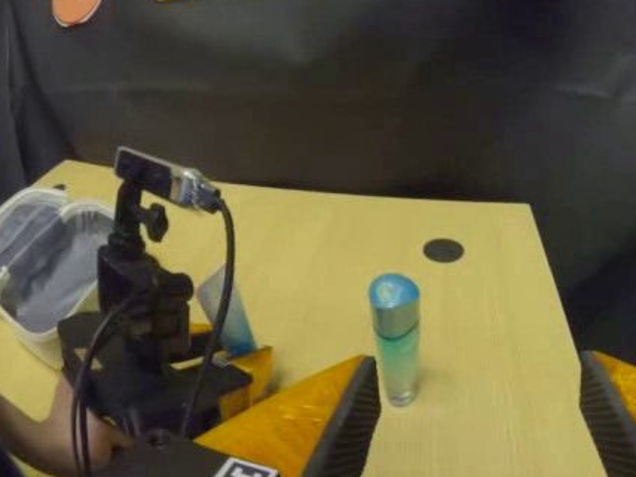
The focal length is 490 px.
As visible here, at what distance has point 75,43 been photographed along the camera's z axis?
0.854m

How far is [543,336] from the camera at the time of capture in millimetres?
523

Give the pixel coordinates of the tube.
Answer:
[239,335]

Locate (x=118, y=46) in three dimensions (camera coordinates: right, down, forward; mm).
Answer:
(-422, -393, 834)

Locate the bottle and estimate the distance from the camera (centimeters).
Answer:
(394, 338), 38.8 centimeters

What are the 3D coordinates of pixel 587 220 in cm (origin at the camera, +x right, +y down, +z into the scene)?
(47.8, -3.1, 77.5)

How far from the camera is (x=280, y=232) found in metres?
0.784

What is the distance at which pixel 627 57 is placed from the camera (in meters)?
0.585

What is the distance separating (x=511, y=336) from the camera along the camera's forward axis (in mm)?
534

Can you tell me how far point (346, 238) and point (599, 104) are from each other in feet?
1.539

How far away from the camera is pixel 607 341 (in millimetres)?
942

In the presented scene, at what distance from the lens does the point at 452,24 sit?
0.641 metres

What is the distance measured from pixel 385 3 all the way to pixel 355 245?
0.417 m

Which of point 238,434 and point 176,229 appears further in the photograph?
point 176,229

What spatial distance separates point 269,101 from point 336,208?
238mm

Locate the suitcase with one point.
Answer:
(40, 263)

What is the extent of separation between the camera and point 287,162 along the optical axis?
0.875 meters

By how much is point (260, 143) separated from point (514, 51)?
472mm

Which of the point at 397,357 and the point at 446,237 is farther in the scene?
the point at 446,237

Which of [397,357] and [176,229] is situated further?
[176,229]
